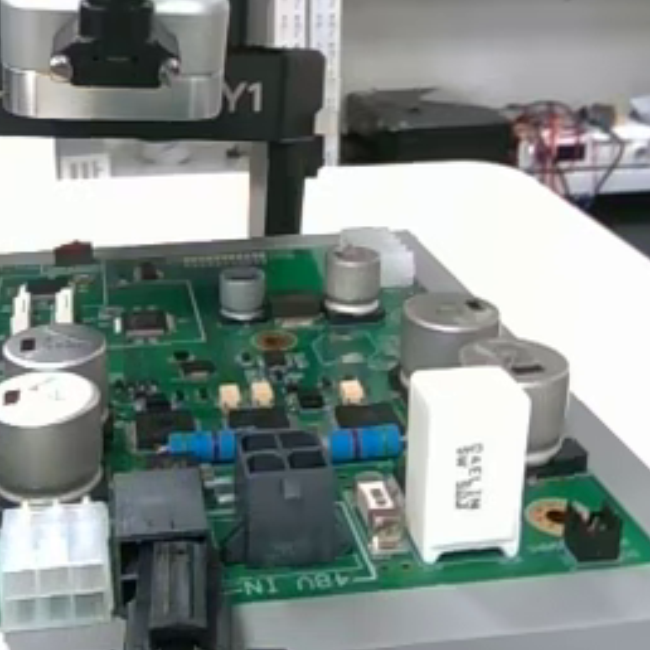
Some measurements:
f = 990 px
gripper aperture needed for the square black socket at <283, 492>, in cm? around 1.4 centimeters
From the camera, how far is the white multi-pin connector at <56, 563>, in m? around 0.134 meters
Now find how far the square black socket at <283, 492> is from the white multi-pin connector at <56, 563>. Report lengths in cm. around 3.4 centimeters
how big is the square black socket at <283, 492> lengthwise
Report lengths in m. around 0.020 meters
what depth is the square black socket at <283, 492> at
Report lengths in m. around 0.144 meters
